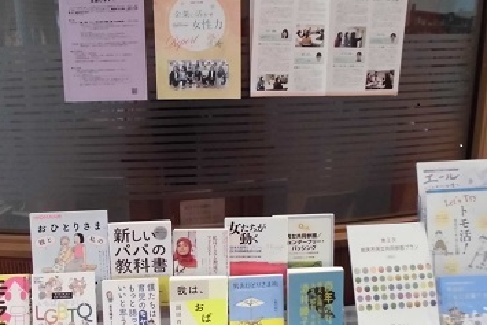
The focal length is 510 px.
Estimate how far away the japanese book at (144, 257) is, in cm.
124.8
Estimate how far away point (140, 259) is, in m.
1.24
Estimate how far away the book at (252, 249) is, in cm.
123.1
